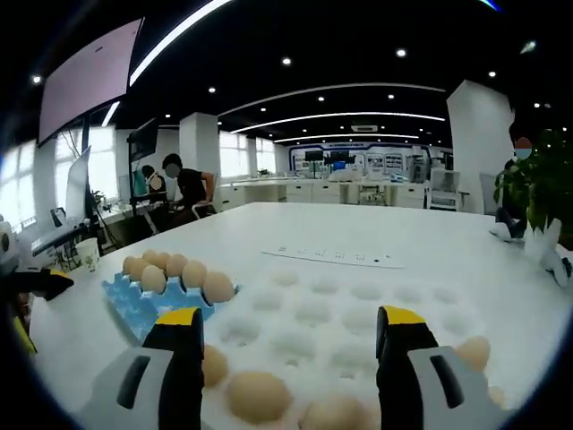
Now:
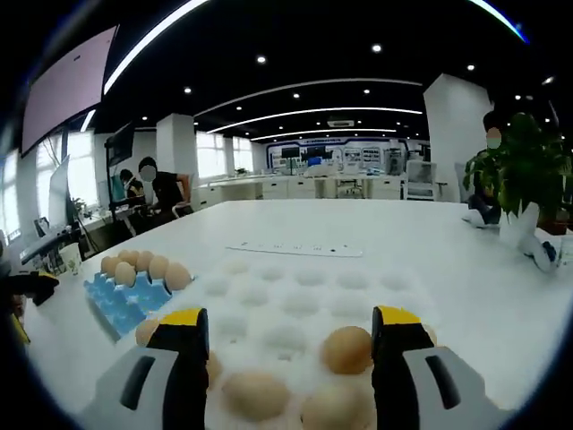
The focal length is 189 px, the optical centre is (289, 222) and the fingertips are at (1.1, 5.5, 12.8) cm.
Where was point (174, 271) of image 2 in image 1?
[213, 280]
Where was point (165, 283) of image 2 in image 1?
[203, 293]
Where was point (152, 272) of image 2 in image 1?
[186, 279]
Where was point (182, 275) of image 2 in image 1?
[223, 284]
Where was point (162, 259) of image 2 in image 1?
[198, 265]
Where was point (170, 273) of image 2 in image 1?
[209, 282]
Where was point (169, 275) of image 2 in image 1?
[208, 284]
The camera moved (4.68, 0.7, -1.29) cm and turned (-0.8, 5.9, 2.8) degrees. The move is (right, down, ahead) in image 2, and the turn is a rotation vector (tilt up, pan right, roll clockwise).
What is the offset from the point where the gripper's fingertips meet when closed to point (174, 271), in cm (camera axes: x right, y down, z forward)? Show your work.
In image 1: (213, 280)
Lens distortion: too large to triangulate
Estimated depth ~ 21.7 cm
Right of the camera ~ -15.7 cm
Down from the camera ~ 6.7 cm
From the fingertips = (right, down, depth) - fingertips = (-15.7, 6.7, 21.7) - (1.1, 5.5, 12.8) = (-16.8, 1.2, 8.9) cm
If I closed now, would that point be between the fingertips? no
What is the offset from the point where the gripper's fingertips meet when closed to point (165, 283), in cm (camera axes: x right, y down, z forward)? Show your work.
In image 1: (203, 293)
Lens distortion: too large to triangulate
Estimated depth ~ 21.4 cm
Right of the camera ~ -17.4 cm
Down from the camera ~ 8.6 cm
From the fingertips = (right, down, depth) - fingertips = (-17.4, 8.6, 21.4) - (1.1, 5.5, 12.8) = (-18.5, 3.1, 8.6) cm
If I closed now, would that point be between the fingertips? no
